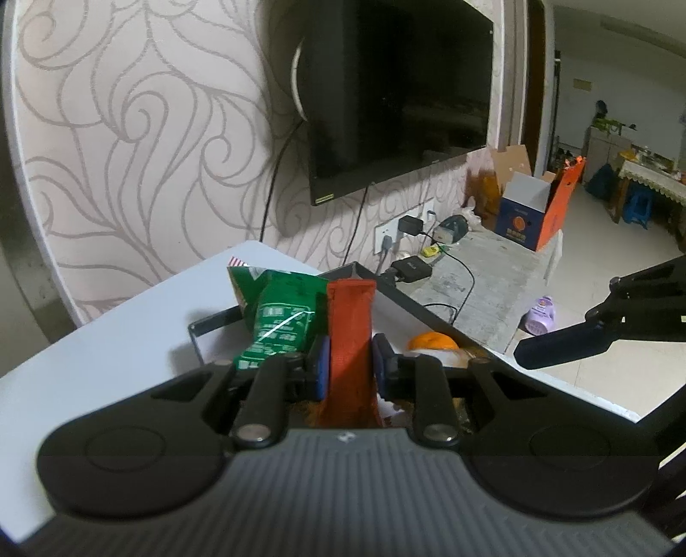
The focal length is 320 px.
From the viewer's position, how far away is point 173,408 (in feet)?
0.20

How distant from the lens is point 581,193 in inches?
135.73

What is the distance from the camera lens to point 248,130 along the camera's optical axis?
488 mm

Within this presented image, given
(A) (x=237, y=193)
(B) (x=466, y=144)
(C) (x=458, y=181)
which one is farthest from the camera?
(C) (x=458, y=181)

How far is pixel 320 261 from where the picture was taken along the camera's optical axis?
75.0cm

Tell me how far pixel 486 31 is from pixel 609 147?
4.24 metres

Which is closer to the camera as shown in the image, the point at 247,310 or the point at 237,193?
the point at 247,310

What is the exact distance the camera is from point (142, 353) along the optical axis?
0.25 metres

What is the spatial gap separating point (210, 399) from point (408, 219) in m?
0.90

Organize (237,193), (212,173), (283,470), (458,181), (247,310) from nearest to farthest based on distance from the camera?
(283,470)
(247,310)
(212,173)
(237,193)
(458,181)

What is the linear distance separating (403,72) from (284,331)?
64.0 cm

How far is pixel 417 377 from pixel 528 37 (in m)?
2.12

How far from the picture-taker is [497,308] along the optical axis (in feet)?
2.76

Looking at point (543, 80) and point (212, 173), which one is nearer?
point (212, 173)

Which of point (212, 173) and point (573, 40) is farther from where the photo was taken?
point (573, 40)

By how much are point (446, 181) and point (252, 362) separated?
1.11 meters

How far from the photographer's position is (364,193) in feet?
2.48

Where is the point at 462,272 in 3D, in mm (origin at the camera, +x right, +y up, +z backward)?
(374, -27, -994)

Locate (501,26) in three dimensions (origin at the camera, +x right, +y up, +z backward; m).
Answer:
(0.772, 1.189, -1.120)

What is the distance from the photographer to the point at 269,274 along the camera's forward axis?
221mm

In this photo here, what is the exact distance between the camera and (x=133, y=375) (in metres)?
0.23

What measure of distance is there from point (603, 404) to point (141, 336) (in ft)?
1.43

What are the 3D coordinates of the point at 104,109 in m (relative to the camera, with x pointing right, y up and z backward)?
(-0.326, 0.208, -0.295)
